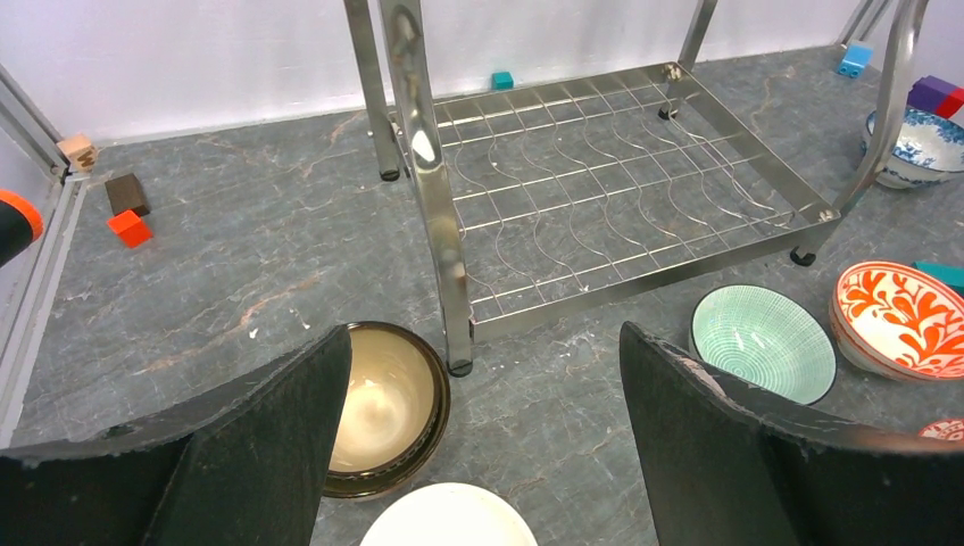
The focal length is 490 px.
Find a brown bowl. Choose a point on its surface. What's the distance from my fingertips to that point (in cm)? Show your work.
Where the fingertips would meet: pixel (483, 336), depth ~ 14.9 cm
Brown bowl: pixel (399, 395), depth ~ 38.4 cm
Forward = object depth - fingertip depth = 38.4 - 14.9 = 23.5 cm
Right of the fingertips ~ -6.9 cm
Down from the fingertips ~ 7.6 cm
Distance = sqrt(forward**2 + right**2 + down**2) = sqrt(23.5**2 + (-6.9)**2 + 7.6**2) = 25.6 cm
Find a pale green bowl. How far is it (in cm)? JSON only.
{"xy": [757, 336], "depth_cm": 43.0}
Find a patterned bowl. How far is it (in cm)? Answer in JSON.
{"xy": [938, 141], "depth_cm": 58.4}
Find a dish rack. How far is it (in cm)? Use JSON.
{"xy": [604, 188], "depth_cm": 57.4}
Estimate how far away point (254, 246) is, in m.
0.510
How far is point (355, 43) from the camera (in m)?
0.441
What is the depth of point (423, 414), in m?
0.339
